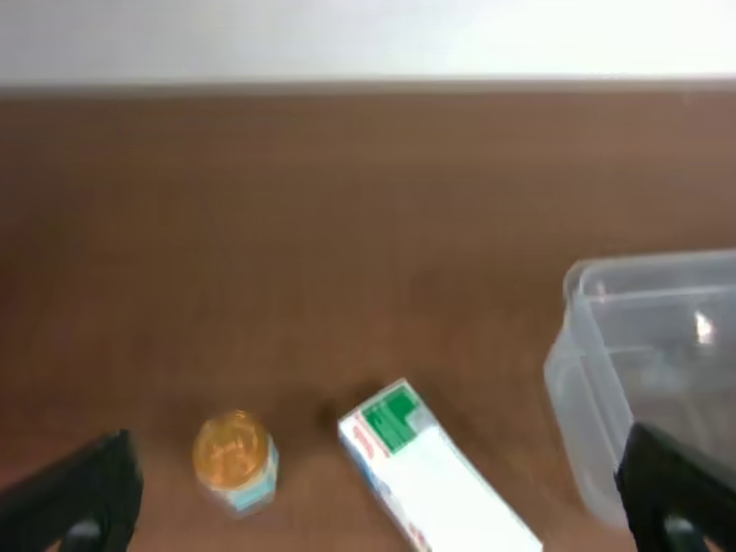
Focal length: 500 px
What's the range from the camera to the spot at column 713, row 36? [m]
0.538m
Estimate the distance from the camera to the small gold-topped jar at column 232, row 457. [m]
0.267m
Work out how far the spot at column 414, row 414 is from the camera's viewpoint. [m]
0.304m
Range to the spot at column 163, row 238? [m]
0.434m
